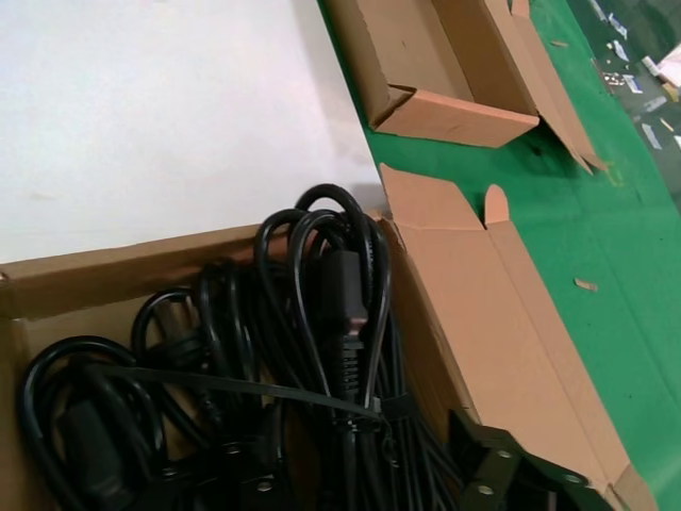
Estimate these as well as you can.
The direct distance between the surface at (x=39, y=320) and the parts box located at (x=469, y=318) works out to 0.26 metres.
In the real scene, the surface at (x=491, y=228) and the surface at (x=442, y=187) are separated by 0.08 metres, point to point.
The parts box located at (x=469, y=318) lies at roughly 0.30 metres from the camera.
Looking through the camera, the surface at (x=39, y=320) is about 0.18 metres away.
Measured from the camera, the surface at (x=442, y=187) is 0.34 metres away.
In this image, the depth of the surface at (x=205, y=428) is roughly 0.19 metres.
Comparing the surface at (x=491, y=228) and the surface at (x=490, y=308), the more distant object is the surface at (x=491, y=228).
